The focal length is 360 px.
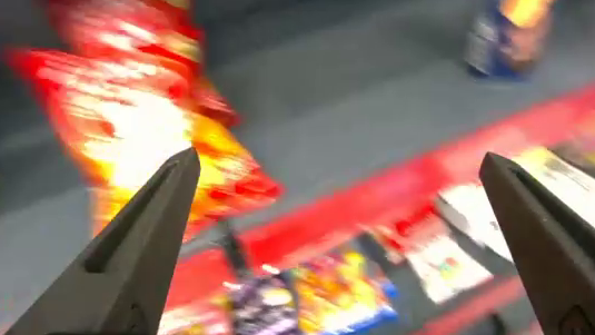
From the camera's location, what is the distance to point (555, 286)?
0.08 m

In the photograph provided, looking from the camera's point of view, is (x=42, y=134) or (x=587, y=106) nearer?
(x=587, y=106)

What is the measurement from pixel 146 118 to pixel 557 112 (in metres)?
0.39

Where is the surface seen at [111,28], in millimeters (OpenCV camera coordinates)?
(-181, -136, 365)

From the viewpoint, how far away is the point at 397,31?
491mm

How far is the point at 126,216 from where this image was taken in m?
0.09

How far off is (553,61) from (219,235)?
41.1 cm

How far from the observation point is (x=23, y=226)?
14.18 inches

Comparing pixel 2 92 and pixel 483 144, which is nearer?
pixel 483 144

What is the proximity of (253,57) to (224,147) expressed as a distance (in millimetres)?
249

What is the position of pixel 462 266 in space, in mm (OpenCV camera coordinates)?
(253, 152, 542)

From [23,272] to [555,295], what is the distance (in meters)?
0.39

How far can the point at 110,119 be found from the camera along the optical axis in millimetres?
275

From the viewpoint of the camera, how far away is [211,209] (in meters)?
0.30

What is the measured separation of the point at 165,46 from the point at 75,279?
0.28m

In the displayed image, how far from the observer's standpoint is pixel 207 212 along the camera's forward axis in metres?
0.30

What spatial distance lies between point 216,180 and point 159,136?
5.2 centimetres

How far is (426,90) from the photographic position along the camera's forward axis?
0.39 metres

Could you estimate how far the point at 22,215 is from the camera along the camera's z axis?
0.37m

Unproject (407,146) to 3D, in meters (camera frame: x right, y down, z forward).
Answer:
(0.104, -0.020, 0.337)
